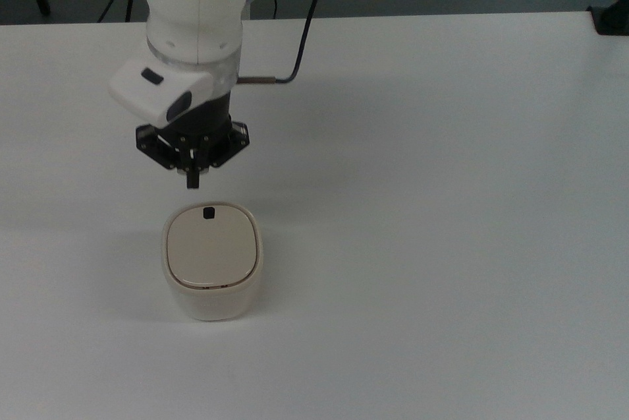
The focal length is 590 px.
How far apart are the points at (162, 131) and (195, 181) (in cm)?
9.7
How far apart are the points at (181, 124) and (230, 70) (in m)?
0.081
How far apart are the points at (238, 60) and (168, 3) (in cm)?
9.9
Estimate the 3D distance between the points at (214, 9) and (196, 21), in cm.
1.8
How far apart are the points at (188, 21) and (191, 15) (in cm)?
0.7
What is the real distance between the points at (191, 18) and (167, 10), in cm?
2.0
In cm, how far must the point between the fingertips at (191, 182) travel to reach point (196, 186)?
1.4
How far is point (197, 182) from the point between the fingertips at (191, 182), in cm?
1.8
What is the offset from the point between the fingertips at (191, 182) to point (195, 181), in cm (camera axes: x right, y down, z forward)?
0.7, 0.1, -1.9
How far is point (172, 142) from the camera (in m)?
0.647
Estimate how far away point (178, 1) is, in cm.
46.6
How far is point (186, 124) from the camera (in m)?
0.592
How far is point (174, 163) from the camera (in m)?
0.678
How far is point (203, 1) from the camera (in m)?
0.465
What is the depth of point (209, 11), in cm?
47.4
